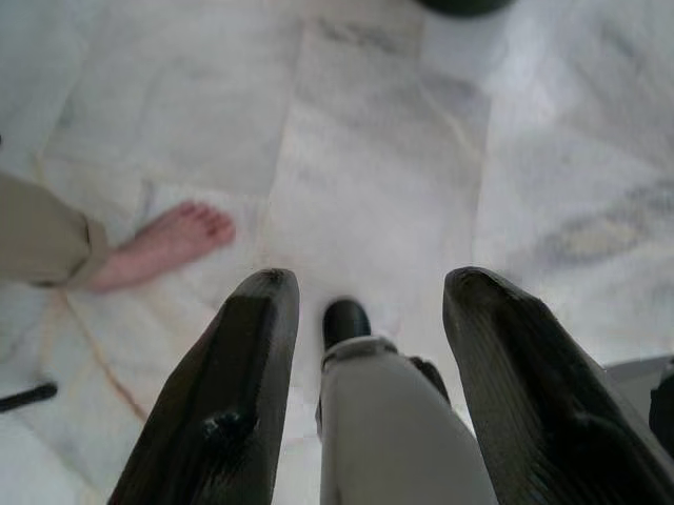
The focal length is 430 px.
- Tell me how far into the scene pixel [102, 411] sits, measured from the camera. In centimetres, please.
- 62.9 centimetres
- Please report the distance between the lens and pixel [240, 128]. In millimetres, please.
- 672 millimetres
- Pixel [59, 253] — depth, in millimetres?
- 481 millimetres
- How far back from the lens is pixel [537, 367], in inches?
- 2.4 inches
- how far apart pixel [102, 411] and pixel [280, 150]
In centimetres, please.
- 47.5 centimetres
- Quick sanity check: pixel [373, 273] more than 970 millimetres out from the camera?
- No
